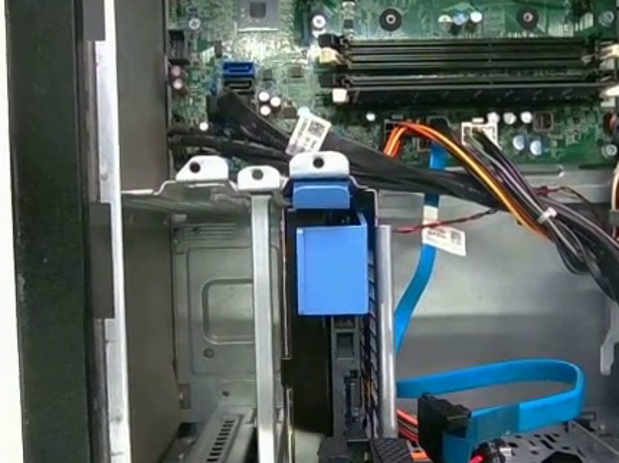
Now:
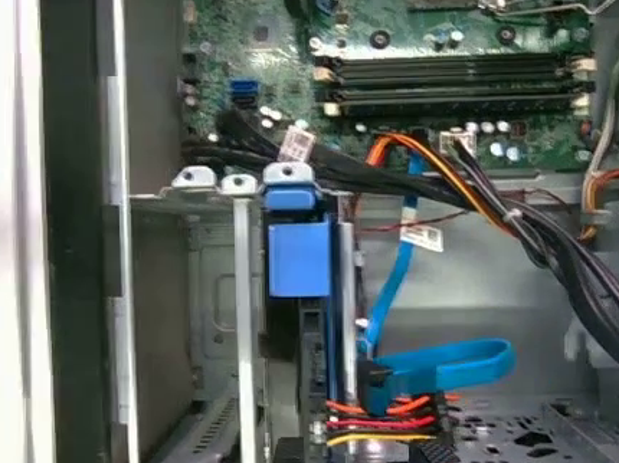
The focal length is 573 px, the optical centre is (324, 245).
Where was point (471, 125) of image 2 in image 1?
[493, 116]
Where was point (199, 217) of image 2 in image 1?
[186, 217]
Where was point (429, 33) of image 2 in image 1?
[445, 14]
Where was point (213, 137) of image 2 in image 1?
[205, 126]
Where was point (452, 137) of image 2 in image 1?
[475, 128]
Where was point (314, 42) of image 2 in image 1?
[318, 21]
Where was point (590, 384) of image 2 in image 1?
[616, 395]
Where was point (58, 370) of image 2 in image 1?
[32, 411]
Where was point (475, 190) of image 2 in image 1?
[506, 187]
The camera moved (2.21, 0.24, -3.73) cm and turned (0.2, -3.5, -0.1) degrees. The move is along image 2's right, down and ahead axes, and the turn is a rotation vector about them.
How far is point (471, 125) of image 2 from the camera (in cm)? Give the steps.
In image 1: (493, 116)
Lens distortion: small
Without the rotation = (493, 116) rotated by (-0.2, 3.5, 0.1) degrees = (532, 116)
Parallax in x = 532 - 471 = 61 px
Pixels from centre = 532 - 324 = 208 px
Depth = (focal length * move right - pixels from centre * move ahead) / parallax = (573 * 2.21 - 208 * (-3.73)) / 61 = (1266.33 - (-775.84)) / 61 = 2042.17 / 61 = 33.5 cm
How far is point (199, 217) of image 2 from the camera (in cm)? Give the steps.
In image 1: (186, 217)
Lens distortion: small
Without the rotation = (186, 217) rotated by (-0.2, 3.5, 0.1) degrees = (223, 219)
Parallax in x = 223 - 199 = 24 px
Pixels from centre = 223 - 324 = -101 px
Depth = (focal length * move right - pixels from centre * move ahead) / parallax = (573 * 2.21 - (-101) * (-3.73)) / 24 = (1266.33 - 376.73) / 24 = 889.6 / 24 = 37.1 cm
